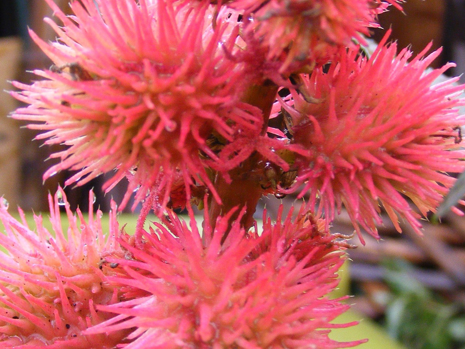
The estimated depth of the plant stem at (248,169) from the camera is 15 centimetres.
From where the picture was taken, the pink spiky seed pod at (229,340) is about 14 centimetres away.
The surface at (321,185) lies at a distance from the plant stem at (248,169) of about 1 centimetre.
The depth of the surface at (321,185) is 14 centimetres.
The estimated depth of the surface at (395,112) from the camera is 14 centimetres.
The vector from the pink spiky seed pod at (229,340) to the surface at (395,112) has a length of 4 centimetres.
